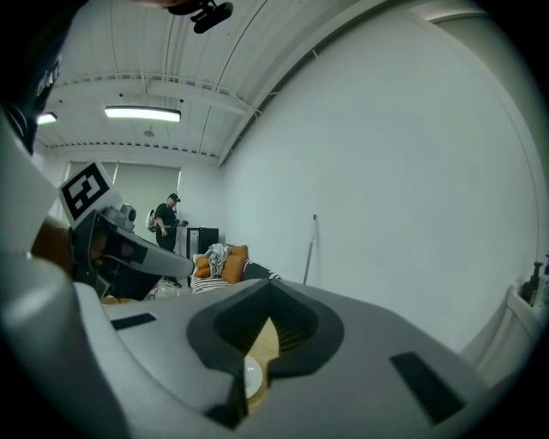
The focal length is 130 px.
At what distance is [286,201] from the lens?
1031mm

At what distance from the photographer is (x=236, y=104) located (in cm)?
141.9

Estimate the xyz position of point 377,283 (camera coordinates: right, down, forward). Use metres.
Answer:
(0.470, 0.300, 0.460)

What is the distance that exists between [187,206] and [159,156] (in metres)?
1.461

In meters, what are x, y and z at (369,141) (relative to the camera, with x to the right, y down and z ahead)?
(0.481, -0.383, 0.516)

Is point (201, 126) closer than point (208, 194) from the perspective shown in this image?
Yes

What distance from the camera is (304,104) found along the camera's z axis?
0.891 meters

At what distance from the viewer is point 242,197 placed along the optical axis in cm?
187.8

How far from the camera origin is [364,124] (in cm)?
52.5

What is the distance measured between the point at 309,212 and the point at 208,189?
109.82 inches

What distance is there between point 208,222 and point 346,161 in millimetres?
2923

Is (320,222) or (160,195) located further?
(160,195)

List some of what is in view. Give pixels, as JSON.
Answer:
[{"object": "plate", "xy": [252, 377]}, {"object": "person", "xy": [167, 231]}]

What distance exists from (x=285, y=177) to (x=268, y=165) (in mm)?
354

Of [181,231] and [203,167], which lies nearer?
[181,231]

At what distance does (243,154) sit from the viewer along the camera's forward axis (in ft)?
6.581

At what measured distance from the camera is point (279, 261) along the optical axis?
3.502 ft

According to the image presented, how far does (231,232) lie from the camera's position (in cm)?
223.2
